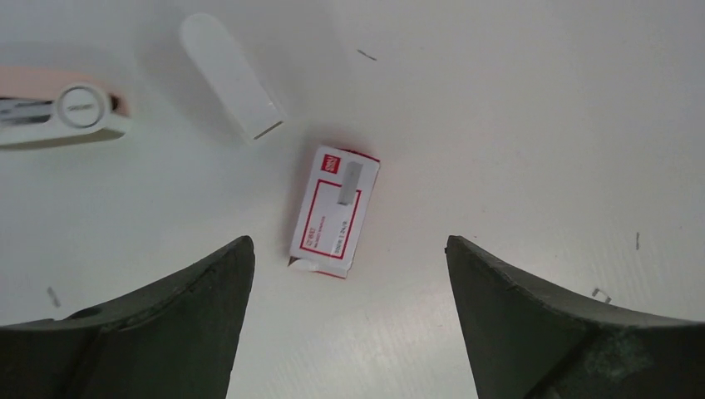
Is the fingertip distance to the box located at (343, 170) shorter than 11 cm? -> Yes
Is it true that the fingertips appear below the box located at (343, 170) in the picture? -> Yes
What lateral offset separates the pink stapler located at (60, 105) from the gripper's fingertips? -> Left 14.6 cm
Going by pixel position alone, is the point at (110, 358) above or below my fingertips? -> Below
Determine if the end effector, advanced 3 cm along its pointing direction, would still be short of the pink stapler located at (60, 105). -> Yes
